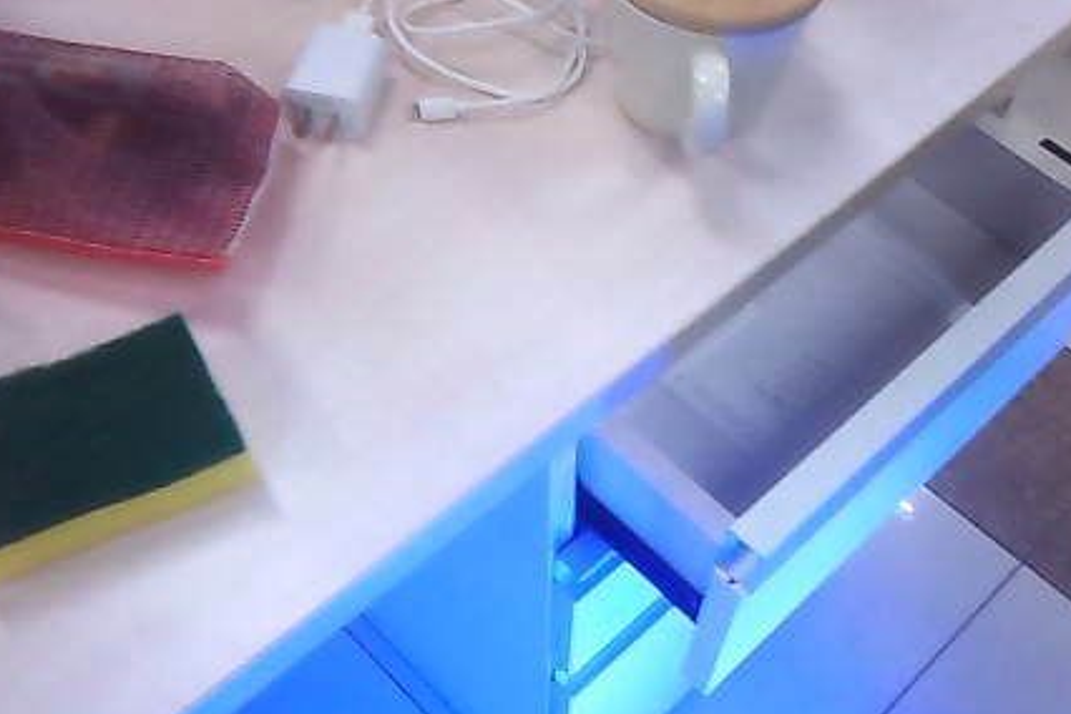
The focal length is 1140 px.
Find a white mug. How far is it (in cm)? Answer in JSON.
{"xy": [695, 89], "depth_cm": 48.6}
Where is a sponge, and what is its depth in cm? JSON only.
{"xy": [46, 461], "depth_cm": 40.7}
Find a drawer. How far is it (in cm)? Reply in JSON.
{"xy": [790, 431], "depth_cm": 66.6}
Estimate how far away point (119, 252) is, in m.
0.466
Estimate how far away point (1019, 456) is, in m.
1.482
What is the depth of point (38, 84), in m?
0.488
